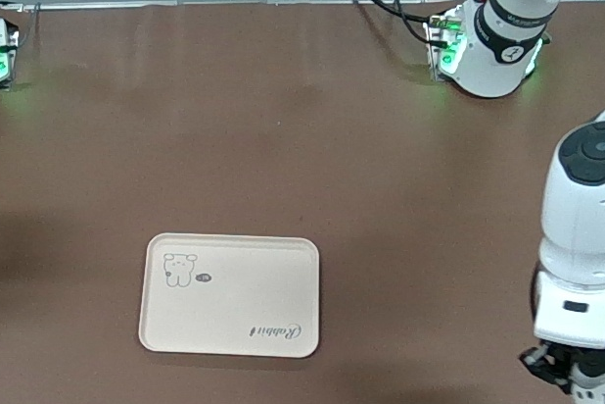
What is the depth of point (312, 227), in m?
1.173
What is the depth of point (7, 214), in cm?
119.8
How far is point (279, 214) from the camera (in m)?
1.186
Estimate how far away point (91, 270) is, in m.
1.153
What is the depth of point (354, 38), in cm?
132.3
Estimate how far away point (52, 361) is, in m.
1.099
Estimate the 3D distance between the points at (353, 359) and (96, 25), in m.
0.865
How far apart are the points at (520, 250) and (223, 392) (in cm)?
58.7
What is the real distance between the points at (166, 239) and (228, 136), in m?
0.240
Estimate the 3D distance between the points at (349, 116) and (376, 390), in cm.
54.4
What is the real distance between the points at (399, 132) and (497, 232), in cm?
26.4
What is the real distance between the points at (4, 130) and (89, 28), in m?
0.285
